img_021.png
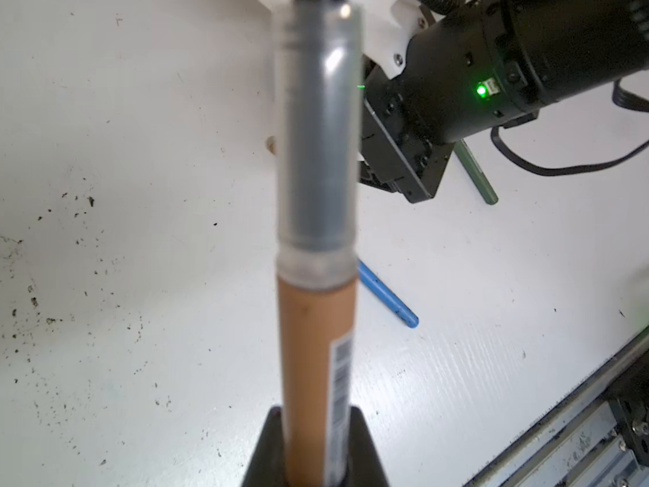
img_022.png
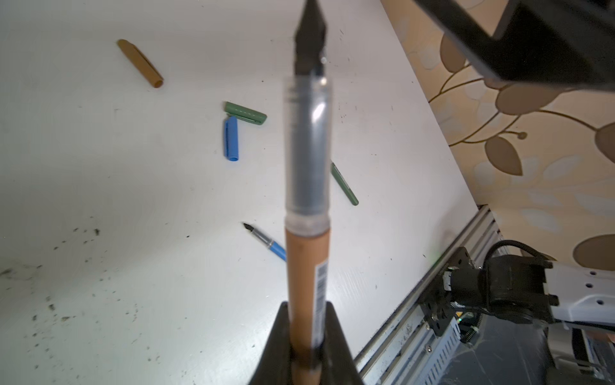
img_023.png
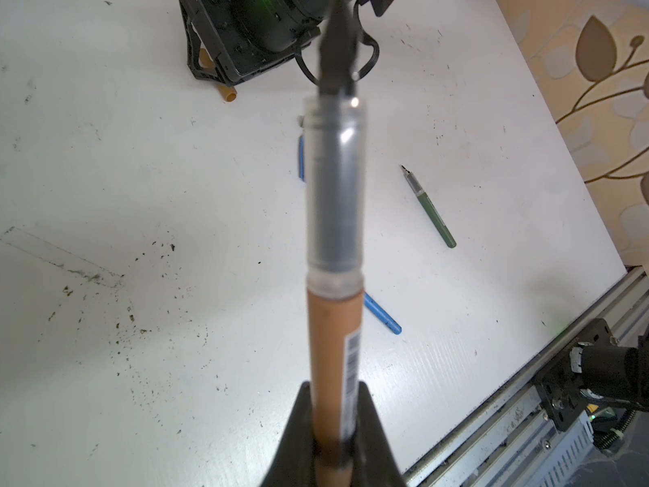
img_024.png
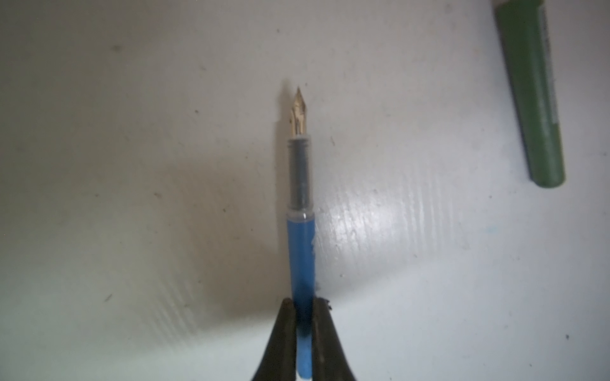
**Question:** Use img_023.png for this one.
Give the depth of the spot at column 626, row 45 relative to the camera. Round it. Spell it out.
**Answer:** forty-seven centimetres

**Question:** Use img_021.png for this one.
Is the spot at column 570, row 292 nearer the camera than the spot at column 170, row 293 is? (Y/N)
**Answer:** N

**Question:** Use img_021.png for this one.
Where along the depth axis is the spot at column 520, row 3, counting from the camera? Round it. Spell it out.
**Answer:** fifteen centimetres

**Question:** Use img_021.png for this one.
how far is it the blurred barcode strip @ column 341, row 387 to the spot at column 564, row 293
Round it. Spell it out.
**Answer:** forty centimetres

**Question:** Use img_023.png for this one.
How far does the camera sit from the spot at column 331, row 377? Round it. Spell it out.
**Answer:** six centimetres

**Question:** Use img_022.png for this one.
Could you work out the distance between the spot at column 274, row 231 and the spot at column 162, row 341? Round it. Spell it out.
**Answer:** fifteen centimetres

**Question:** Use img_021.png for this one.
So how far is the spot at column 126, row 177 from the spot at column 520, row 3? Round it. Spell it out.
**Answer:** twenty-four centimetres

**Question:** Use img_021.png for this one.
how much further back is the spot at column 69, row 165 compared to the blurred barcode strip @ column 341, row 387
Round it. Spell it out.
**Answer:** eighteen centimetres

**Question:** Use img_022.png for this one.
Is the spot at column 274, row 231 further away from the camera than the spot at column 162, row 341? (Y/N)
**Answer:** Y

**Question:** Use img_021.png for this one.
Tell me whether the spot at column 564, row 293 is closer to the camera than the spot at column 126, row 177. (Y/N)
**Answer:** N

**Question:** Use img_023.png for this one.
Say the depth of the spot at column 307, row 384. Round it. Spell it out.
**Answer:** nine centimetres

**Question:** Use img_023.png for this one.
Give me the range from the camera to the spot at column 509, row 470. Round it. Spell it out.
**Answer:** thirty-one centimetres

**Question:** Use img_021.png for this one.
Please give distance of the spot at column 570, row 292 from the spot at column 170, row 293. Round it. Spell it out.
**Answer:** thirty-seven centimetres

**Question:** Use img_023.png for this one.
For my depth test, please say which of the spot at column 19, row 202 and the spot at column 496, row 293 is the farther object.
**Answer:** the spot at column 496, row 293

